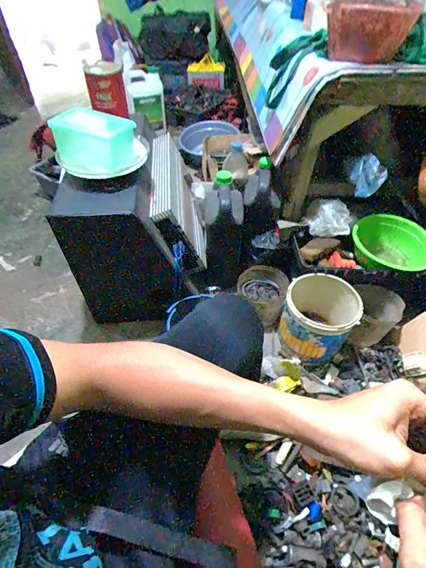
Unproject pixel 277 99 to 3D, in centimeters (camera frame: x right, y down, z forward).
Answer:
(17.4, -49.9, 85.4)

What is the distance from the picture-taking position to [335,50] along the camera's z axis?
2.420 ft

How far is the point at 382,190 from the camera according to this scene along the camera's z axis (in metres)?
0.894

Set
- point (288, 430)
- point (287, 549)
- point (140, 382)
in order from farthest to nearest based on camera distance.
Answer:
point (287, 549) > point (140, 382) > point (288, 430)

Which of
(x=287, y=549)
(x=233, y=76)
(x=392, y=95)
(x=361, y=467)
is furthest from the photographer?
(x=233, y=76)

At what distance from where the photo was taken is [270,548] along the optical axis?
1.964 feet

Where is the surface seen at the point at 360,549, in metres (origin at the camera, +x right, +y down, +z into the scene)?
(0.272, 0.490, 0.584)

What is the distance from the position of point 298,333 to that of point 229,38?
1.374 meters

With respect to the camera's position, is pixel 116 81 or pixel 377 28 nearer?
pixel 377 28

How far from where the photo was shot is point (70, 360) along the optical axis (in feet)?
1.070

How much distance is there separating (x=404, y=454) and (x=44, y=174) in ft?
4.773

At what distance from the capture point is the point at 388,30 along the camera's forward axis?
2.242 ft

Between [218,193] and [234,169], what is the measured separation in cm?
18.6

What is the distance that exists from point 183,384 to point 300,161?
75.1cm

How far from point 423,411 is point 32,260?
120.1 centimetres

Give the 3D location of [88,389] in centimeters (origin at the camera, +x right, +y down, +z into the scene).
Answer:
(-12.3, 10.4, 31.1)

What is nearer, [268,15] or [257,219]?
[257,219]

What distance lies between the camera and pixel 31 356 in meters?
0.284

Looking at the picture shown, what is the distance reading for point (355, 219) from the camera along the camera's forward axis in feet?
3.052

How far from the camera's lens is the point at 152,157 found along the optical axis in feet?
2.510

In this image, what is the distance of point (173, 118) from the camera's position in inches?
79.29

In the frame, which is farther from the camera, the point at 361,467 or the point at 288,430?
the point at 288,430

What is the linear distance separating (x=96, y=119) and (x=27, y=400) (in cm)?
63.1
